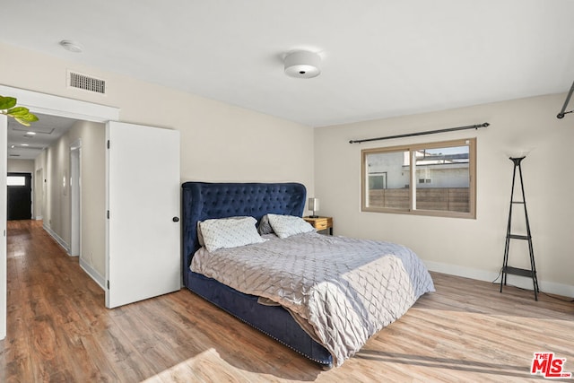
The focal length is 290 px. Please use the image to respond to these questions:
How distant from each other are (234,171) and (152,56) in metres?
1.95

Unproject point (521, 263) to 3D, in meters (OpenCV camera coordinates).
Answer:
(3.06, 0.94, 3.84)

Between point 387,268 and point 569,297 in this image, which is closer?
point 387,268

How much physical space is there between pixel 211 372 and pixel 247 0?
251 centimetres

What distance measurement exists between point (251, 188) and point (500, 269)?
3.62 metres

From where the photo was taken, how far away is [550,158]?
3.63m

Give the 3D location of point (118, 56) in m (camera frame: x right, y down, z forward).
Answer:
(-1.56, -1.25, 2.72)

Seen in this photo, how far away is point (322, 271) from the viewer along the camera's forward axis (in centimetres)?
254

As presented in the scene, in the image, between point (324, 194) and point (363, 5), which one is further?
point (324, 194)

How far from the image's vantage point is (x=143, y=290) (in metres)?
3.29

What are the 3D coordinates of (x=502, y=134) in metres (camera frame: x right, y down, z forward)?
(2.88, -0.75, 3.92)

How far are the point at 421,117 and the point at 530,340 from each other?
319cm

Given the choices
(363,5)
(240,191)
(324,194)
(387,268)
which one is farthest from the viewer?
(324,194)

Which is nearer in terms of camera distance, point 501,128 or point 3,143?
point 3,143

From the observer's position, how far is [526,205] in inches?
149

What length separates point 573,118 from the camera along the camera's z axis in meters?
3.50

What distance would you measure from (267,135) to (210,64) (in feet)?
6.86

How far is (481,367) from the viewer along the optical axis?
6.98 ft

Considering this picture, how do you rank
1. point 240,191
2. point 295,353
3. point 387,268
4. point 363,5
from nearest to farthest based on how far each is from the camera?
point 363,5, point 295,353, point 387,268, point 240,191

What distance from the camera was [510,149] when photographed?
3.85m

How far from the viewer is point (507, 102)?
12.8 feet

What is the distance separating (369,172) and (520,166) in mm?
2146

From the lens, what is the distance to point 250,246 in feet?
11.6
